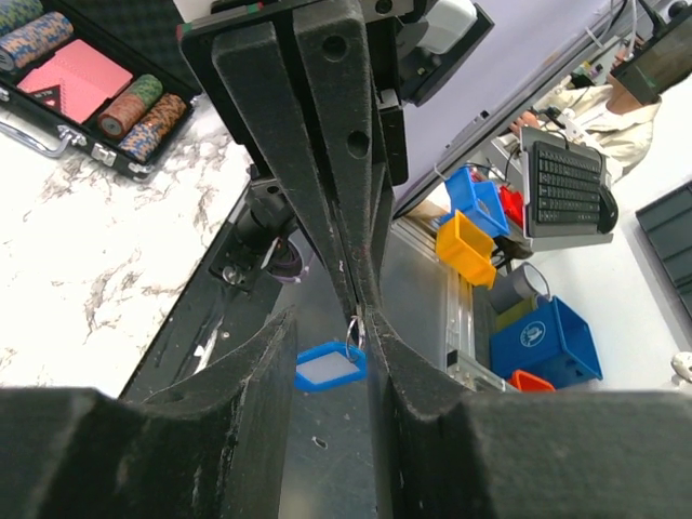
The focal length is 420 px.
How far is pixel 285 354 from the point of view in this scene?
121 millimetres

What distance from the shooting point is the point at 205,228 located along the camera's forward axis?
65.9cm

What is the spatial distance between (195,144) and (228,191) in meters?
0.106

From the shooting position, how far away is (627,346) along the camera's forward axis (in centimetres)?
218.9

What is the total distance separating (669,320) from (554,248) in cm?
189.4

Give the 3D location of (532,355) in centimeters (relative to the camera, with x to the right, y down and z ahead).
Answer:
(95.6, 47.1, 219.4)

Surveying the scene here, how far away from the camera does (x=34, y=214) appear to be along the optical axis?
1.662 feet

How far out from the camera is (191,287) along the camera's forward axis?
590 mm

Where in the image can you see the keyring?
(328, 369)

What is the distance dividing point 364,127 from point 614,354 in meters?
2.558

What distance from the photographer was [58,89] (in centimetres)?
58.9

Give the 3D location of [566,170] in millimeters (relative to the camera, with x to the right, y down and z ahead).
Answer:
(370, -161, 716)

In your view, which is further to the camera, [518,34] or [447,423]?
[518,34]

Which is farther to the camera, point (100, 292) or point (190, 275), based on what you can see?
point (190, 275)

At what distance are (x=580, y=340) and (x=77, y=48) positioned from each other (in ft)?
8.060

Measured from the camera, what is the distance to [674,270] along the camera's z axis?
2.137 meters

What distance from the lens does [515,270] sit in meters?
2.820

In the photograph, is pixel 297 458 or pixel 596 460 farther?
pixel 297 458

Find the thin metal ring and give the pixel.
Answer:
[354, 328]
